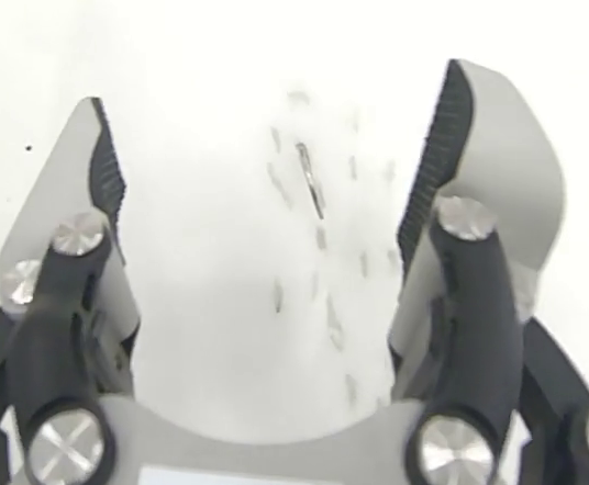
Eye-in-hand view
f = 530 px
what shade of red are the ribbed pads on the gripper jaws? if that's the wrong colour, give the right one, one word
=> Black
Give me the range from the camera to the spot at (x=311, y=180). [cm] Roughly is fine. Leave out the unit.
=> 18
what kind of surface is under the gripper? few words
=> plain white surface with dark smudges
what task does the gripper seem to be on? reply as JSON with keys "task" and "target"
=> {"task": "pick up or place a small item", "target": "thin metallic piece"}
